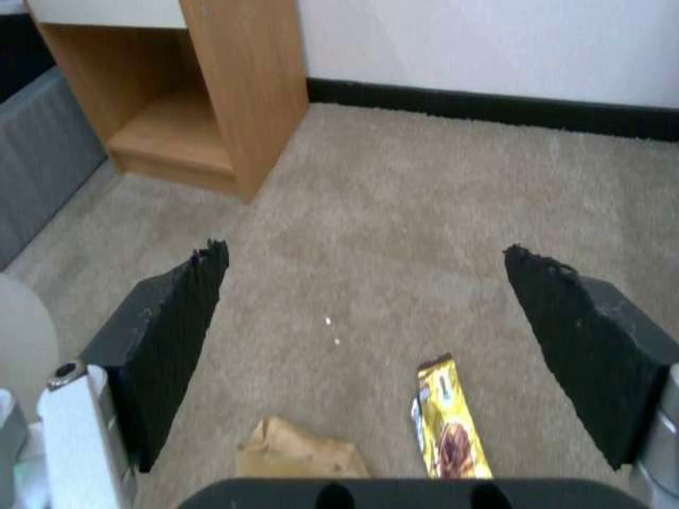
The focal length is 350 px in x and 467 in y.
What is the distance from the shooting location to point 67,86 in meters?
0.796

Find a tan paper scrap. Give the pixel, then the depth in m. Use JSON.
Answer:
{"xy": [297, 448], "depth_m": 0.433}

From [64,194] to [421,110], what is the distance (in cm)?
87.3

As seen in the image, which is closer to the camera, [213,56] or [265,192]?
[213,56]

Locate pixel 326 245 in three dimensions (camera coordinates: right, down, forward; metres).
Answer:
(-0.028, -0.015, 0.645)

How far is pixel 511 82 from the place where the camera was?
0.726m

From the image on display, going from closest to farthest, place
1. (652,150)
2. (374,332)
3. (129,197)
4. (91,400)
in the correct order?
(91,400)
(374,332)
(652,150)
(129,197)

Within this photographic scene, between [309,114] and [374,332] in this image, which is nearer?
[374,332]

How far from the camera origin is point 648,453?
0.075 metres

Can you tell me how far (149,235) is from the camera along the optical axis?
2.385 ft

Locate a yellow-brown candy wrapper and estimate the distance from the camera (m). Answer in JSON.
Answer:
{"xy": [449, 424], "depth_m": 0.432}

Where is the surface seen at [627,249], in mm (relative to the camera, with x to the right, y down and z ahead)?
(460, -9, 553)

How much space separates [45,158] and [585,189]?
1.131m

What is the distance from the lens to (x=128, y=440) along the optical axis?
0.080 m

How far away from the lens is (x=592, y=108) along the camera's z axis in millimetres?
694

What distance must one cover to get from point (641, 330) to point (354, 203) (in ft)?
2.059

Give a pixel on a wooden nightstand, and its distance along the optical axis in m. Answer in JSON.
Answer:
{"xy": [212, 92], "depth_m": 0.603}

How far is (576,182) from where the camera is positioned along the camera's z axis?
649 millimetres

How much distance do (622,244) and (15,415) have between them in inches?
28.28

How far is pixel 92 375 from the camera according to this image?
0.072 meters
